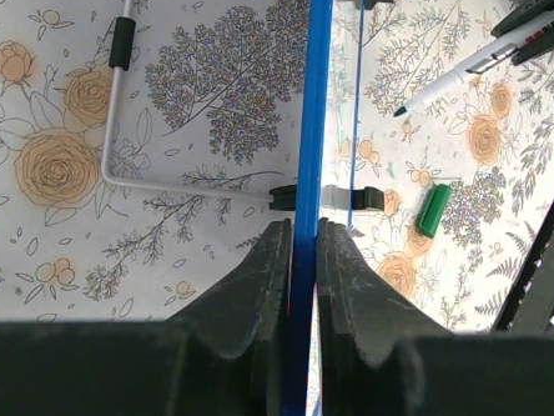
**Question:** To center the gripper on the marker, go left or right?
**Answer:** Right

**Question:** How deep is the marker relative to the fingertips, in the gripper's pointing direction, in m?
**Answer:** ~0.117 meters

